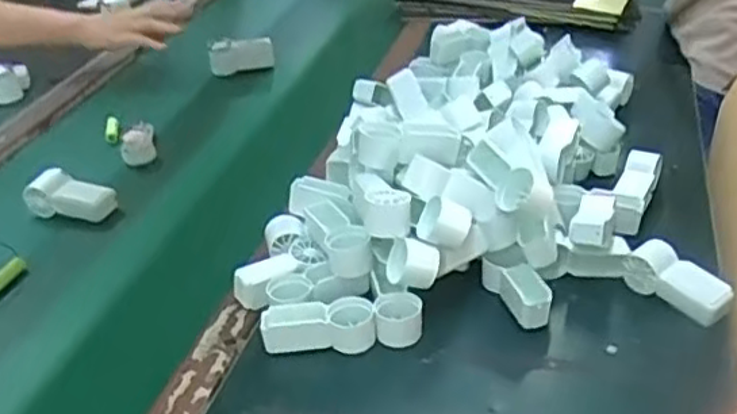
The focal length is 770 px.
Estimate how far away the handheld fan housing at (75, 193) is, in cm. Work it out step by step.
Opposite edges: (22, 191), (118, 200)
Physical size ≈ 10.7 cm
Apparent size = √((118 - 22)² + (200 - 191)²) = 96 px
Distance = focal length · physical size / apparent size = 770 · 10.7 / 96 = 85.8 cm
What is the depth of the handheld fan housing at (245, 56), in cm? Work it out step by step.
Opposite edges: (208, 60), (273, 49)
Physical size ≈ 10.1 cm
Apparent size = √((273 - 208)² + (60 - 49)²) = 66 px
Distance = focal length · physical size / apparent size = 770 · 10.1 / 66 = 117.8 cm
